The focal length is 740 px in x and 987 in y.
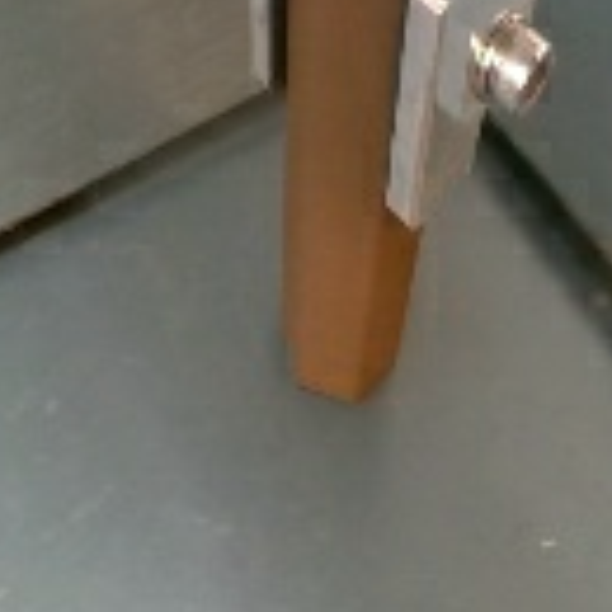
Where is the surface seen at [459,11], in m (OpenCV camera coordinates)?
(0.023, -0.033, 0.108)

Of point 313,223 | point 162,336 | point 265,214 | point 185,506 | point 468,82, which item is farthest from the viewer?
point 265,214

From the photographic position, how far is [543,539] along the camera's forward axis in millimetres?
178

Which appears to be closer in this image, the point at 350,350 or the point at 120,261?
the point at 350,350

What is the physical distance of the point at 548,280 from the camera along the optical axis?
0.704 ft

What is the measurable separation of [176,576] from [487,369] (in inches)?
3.54

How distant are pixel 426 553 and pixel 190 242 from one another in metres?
0.095

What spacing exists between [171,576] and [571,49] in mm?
156

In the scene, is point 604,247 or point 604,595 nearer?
point 604,595

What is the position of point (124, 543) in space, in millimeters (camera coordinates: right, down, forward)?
(-42, 42, 175)

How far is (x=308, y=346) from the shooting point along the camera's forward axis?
18.2cm

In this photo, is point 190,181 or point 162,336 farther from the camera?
point 190,181

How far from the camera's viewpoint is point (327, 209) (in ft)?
0.508

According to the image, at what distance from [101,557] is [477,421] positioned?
0.096 meters

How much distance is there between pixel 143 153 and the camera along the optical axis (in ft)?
0.727

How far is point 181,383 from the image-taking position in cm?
19.5

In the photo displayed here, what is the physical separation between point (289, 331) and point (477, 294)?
0.060m

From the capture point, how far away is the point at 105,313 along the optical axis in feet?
0.672

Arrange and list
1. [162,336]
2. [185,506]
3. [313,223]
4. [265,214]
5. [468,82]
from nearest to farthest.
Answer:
[468,82]
[313,223]
[185,506]
[162,336]
[265,214]

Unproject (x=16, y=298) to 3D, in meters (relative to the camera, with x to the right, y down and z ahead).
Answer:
(-0.081, -0.002, 0.206)

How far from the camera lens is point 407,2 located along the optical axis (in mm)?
117

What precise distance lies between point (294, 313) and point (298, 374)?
1.7cm

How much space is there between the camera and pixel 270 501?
0.593 ft
